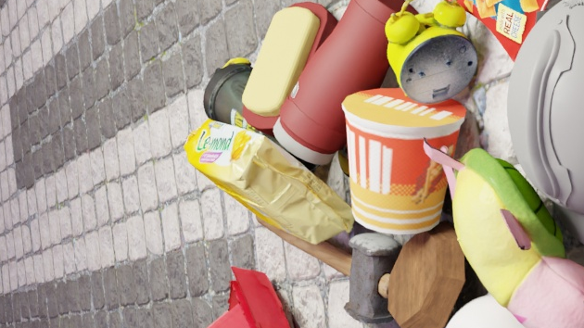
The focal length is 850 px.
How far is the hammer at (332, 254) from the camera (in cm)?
107.4
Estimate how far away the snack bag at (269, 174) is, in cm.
103.6
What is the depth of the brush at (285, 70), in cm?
103.7
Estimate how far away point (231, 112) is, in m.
1.068
